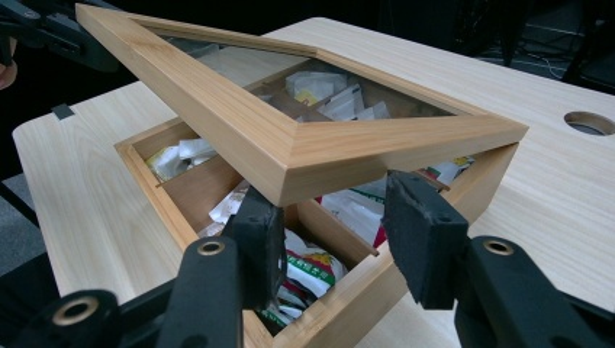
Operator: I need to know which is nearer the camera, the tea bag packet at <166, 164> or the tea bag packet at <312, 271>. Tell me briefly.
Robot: The tea bag packet at <312, 271> sits closer.
